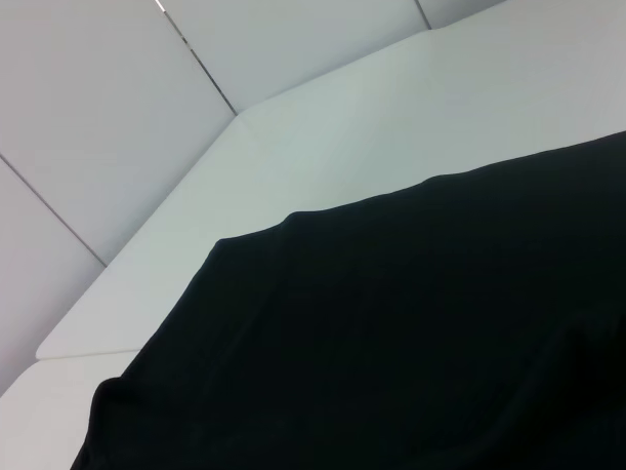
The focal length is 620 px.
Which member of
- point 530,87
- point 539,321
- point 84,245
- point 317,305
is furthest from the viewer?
point 84,245

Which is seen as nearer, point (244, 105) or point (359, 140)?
point (359, 140)

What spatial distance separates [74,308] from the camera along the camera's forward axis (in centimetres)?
84.3

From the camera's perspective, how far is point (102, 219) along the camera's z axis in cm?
93.7

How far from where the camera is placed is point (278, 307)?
21.42 inches

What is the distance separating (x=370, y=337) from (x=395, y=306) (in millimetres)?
31

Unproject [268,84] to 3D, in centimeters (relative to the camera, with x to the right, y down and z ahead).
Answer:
(-7.7, -26.1, 108.1)

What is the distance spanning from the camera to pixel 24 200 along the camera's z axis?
0.849m

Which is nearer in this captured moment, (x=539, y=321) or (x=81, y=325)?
(x=539, y=321)

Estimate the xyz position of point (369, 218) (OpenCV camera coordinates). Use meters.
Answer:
(0.053, -0.016, 0.577)

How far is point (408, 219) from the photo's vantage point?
1.762 ft

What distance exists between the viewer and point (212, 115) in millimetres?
1118

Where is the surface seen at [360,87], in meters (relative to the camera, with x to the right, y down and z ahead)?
(0.068, -0.211, 0.890)

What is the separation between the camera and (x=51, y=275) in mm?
869

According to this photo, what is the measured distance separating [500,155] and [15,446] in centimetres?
54.1

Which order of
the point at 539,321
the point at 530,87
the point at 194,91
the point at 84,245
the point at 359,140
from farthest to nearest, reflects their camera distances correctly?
the point at 194,91 → the point at 84,245 → the point at 359,140 → the point at 530,87 → the point at 539,321

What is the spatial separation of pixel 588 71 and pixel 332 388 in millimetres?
376

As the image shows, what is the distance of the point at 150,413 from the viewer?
20.63 inches

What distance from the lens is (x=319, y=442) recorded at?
1.272 ft

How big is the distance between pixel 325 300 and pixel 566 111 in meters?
0.263

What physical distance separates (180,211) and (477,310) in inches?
23.54

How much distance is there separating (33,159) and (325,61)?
46.3cm

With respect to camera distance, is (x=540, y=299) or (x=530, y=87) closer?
(x=540, y=299)
